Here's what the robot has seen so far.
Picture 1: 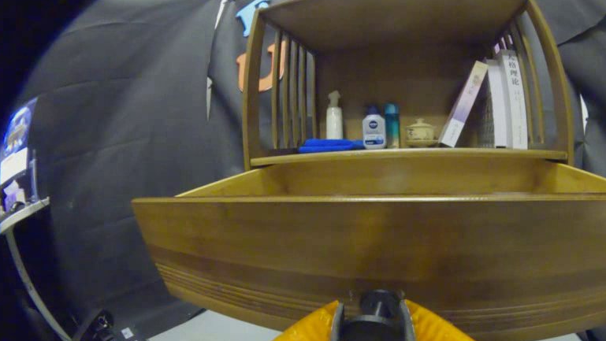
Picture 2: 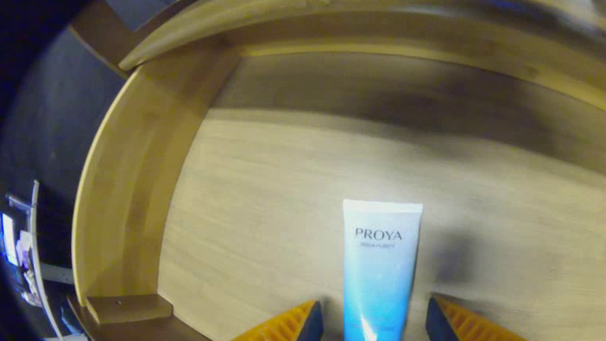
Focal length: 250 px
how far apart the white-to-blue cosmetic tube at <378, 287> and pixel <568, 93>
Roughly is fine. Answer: 243 millimetres
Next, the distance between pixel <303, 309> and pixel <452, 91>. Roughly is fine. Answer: 203 millimetres
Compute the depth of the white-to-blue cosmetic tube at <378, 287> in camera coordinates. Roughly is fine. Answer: 123 millimetres
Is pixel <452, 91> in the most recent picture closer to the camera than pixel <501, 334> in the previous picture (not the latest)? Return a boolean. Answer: false
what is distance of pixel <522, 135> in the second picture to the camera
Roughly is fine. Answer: 132 millimetres
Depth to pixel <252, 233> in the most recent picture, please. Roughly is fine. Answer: 179 millimetres
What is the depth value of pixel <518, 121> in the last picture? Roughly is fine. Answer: 136 millimetres
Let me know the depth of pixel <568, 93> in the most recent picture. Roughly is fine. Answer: 116 millimetres
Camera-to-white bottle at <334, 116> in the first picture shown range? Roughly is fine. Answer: 679 millimetres
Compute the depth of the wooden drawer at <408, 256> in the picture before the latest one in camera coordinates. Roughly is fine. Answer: 119 millimetres
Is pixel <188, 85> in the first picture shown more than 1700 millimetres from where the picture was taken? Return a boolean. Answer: false
